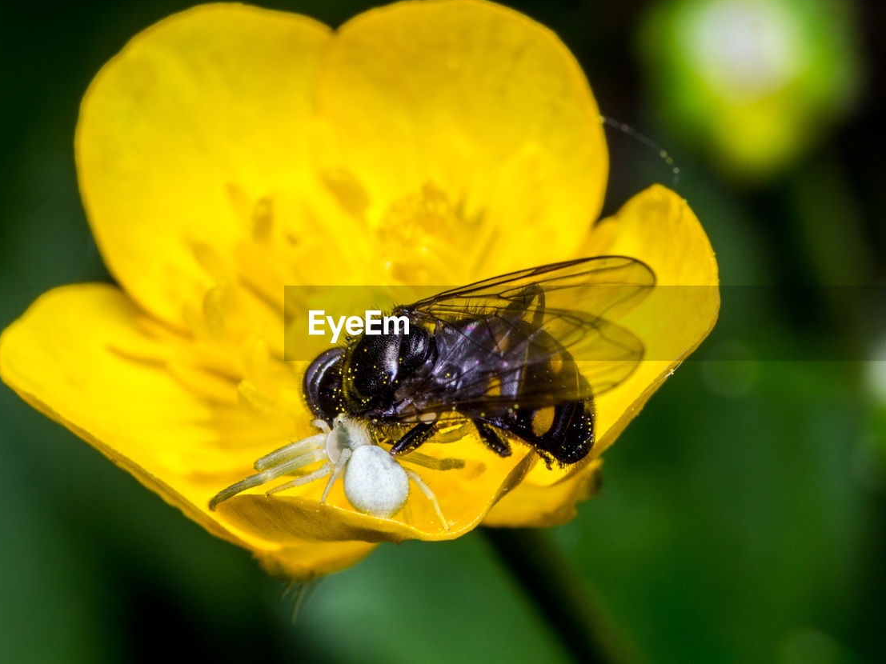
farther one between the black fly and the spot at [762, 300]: The spot at [762, 300]
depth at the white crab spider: 4.3 cm
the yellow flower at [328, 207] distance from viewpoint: 5.5 cm
